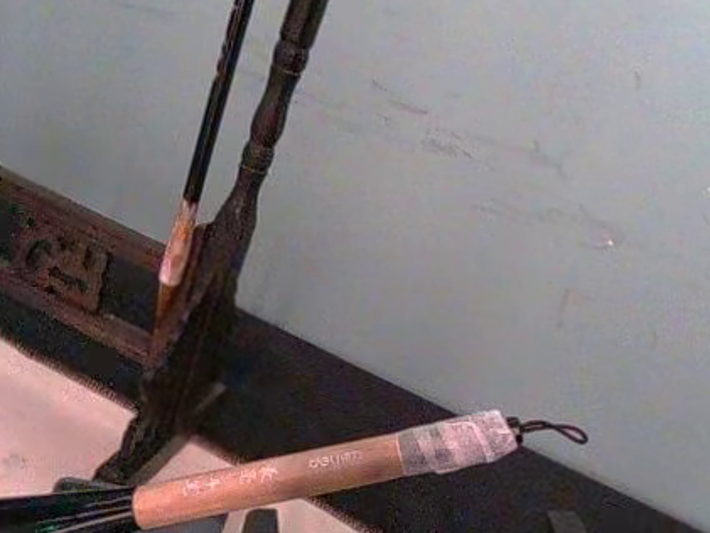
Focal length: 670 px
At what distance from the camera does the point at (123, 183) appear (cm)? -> 50.4 cm.
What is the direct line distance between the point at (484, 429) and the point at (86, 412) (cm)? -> 23.3 cm.
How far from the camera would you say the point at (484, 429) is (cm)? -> 18.5 cm.
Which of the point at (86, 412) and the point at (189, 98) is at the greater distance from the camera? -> The point at (189, 98).
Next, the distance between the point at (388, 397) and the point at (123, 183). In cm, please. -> 25.1 cm.
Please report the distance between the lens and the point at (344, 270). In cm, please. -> 46.7 cm.
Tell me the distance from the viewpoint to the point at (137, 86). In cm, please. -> 47.9 cm.
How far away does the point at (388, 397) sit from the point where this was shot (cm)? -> 45.3 cm.
